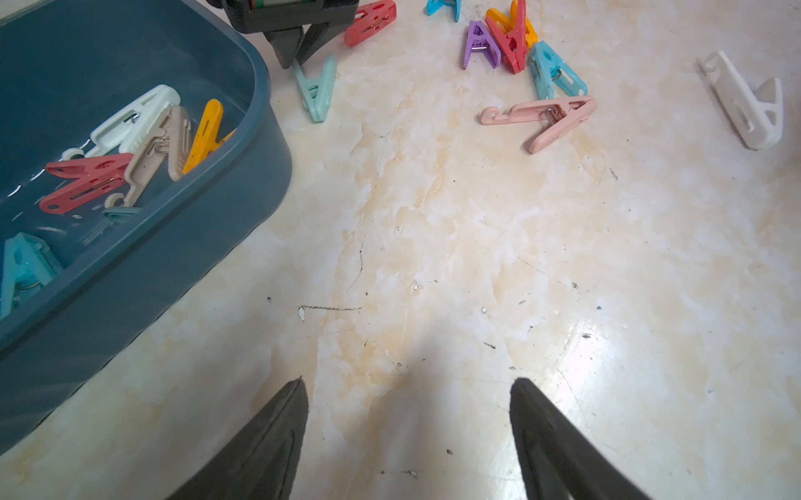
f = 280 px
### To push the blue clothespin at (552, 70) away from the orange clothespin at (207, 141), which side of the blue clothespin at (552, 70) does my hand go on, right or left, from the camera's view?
left

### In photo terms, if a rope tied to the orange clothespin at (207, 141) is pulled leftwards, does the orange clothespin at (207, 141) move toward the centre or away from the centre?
away from the centre

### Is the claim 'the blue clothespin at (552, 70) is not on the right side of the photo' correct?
no

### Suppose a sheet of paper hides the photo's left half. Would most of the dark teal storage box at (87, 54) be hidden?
yes

